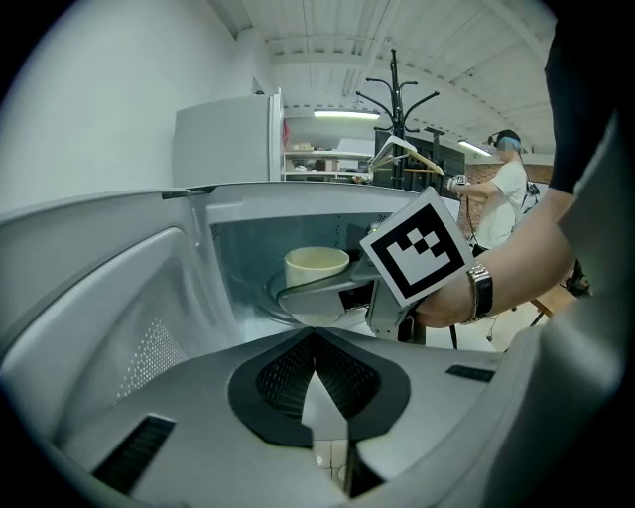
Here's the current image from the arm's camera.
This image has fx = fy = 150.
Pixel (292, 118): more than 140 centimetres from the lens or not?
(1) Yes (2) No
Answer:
(1) Yes
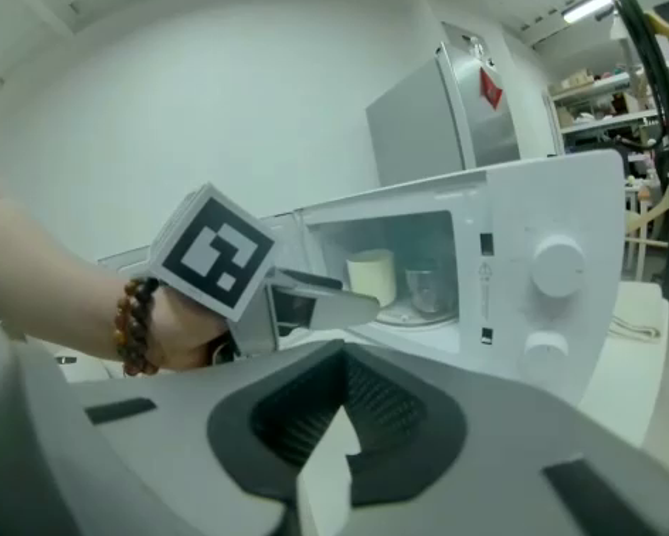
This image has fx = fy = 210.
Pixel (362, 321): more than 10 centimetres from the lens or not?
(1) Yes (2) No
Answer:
(1) Yes
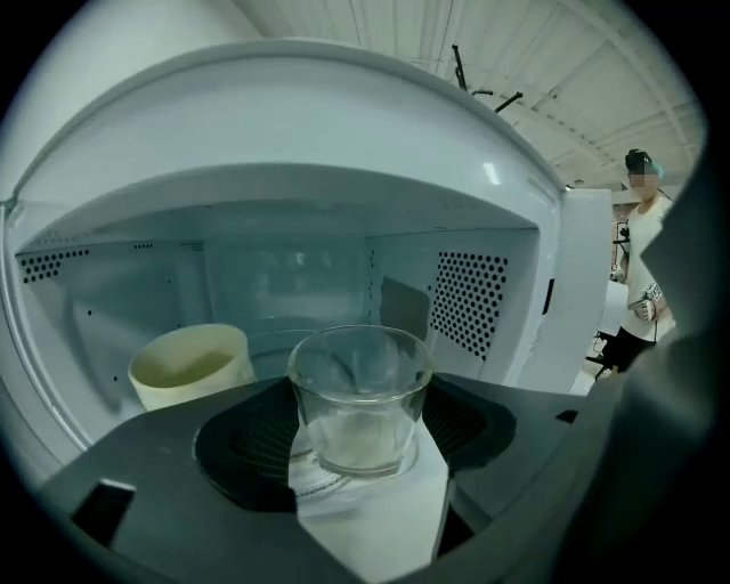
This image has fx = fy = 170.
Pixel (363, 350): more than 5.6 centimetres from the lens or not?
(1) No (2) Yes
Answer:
(2) Yes
